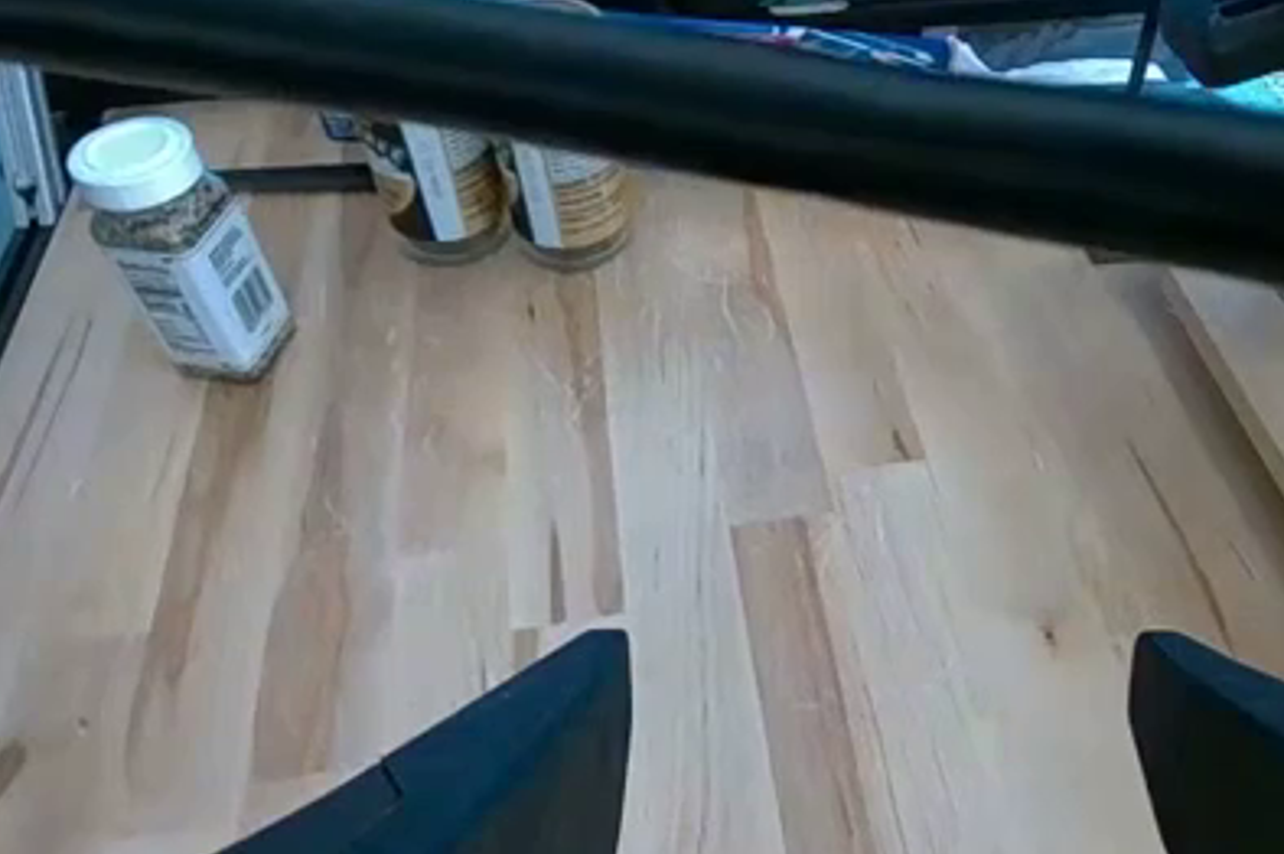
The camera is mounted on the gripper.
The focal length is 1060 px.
**Question:** Does the white-lidded spice jar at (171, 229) need to be pushed right or left to be horizontally centred in the photo?
**Answer:** right

**Question:** Fingers open to 11cm. Is the white-lidded spice jar too wide for them? Reply YES or NO.
**Answer:** NO

